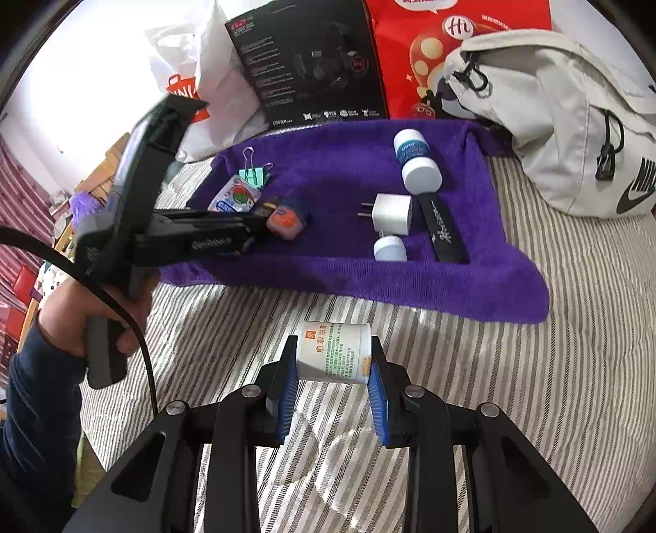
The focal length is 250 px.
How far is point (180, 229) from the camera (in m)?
0.129
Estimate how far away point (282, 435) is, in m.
0.068
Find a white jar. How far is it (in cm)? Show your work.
Location: (334, 357)
Edge pixels: (296, 351), (371, 354)
Size in pixels = √((371 − 296)² + (354 − 351)²) = 75 px
Actual size ≈ 3.2 cm
Distance = focal length × actual size ÷ size in pixels = 250 × 3.2 ÷ 75 = 10.7 cm
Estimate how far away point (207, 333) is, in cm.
20.9
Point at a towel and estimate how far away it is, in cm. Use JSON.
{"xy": [349, 279], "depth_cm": 16.8}
